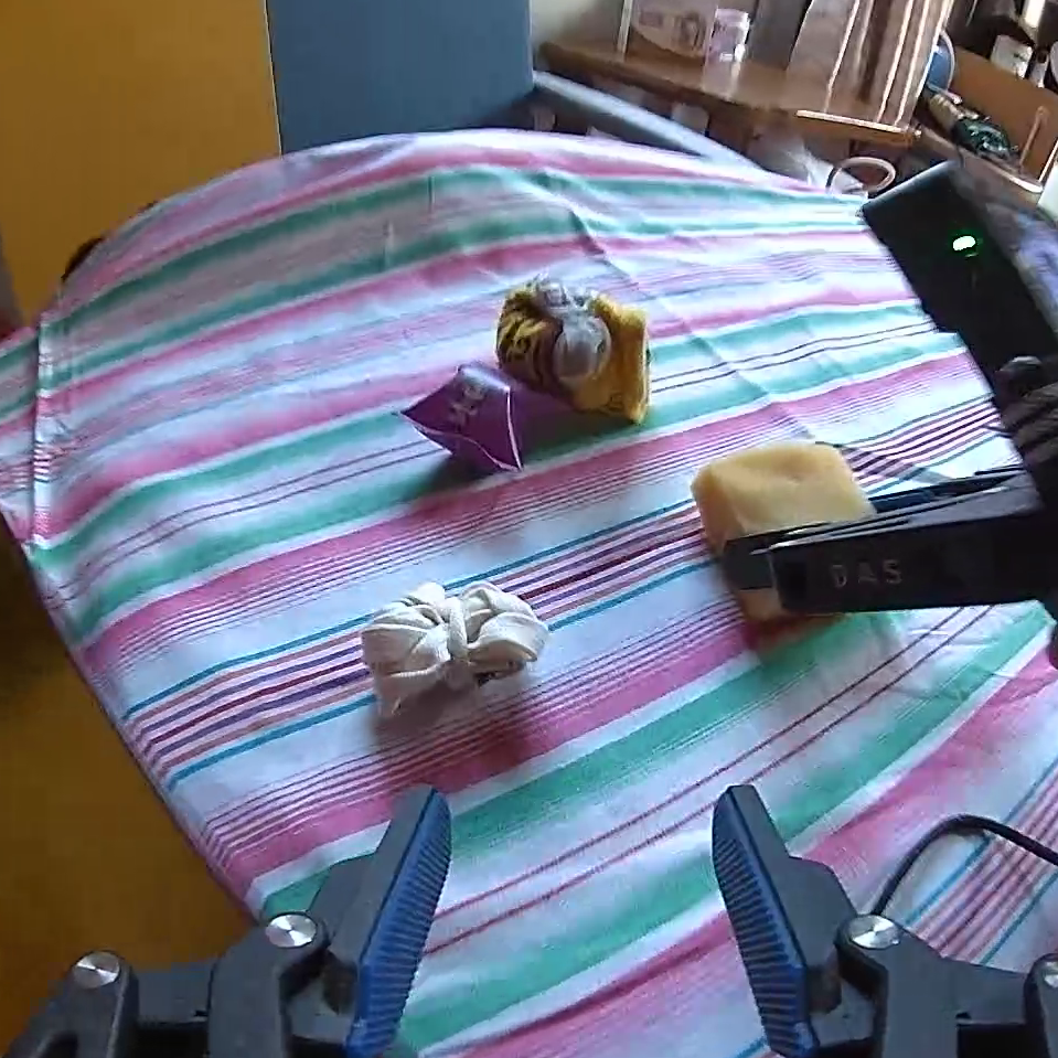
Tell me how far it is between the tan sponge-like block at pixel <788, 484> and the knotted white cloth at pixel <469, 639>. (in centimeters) About 13.0 centimeters.
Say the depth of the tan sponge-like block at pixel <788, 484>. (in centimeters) Maybe 24.1 centimeters.
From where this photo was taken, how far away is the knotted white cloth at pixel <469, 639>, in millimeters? Its depth is about 200 millimeters.
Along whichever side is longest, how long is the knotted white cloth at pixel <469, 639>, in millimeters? around 52 millimeters
